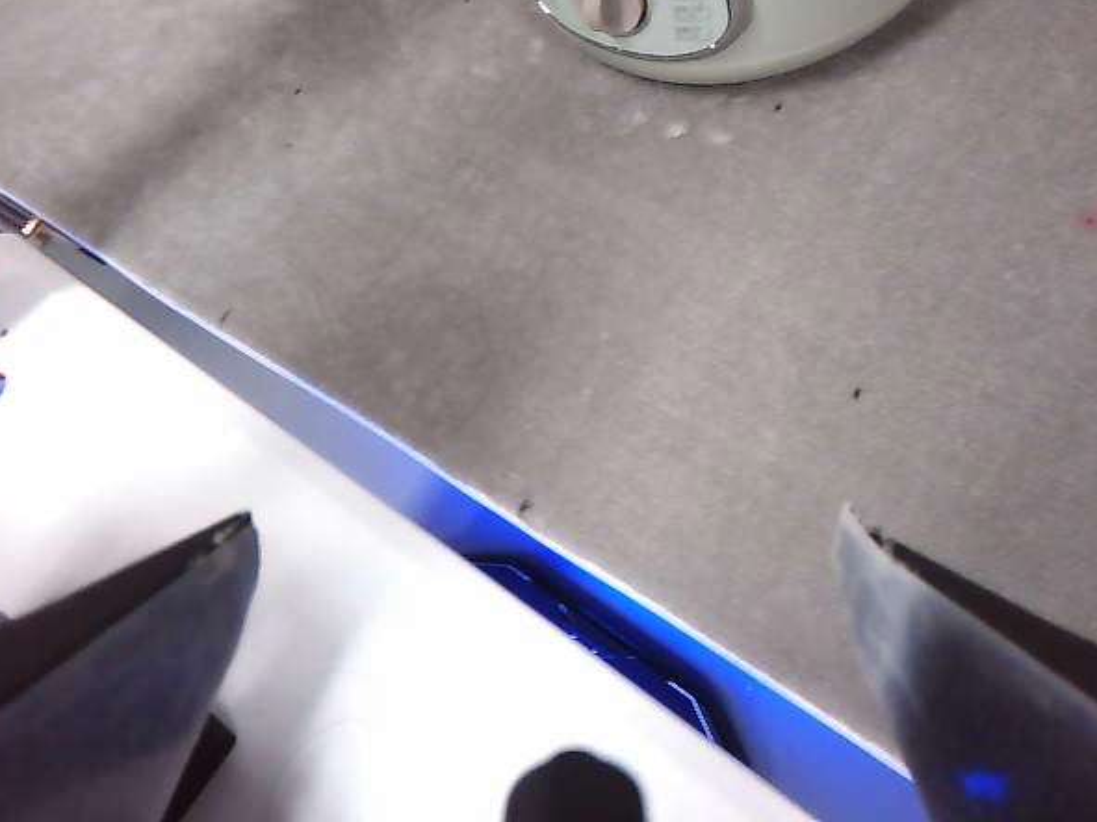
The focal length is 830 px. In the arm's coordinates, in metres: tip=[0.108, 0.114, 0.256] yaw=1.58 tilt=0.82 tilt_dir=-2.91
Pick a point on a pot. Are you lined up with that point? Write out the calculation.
Pot: pixel (734, 8)
Going straight down, the gripper lands at: (688, 668)
Error right in the image ≈ 0.040 m
Error up in the image ≈ 0.272 m
Image right, in the arm's axes = (cos(yaw), sin(yaw)) = (cos(1.58), sin(1.58)) = (-0.009, 1.000)
Image up, in the arm's axes = (-sin(yaw), cos(yaw)) = (-1.000, -0.009)
Move = error right × image right + error up × image up = 0.040 × (-0.009, 1.000) + 0.272 × (-1.000, -0.009) = (-0.272, 0.038) m
Target = tip + move = (0.108, 0.114) + (-0.272, 0.038) = (-0.164, 0.152) m
Length of the move = √((-0.272)² + 0.038²) = 0.275 m
Lined up (within 0.02 m)? 0.275 ≥ 0.02, so no
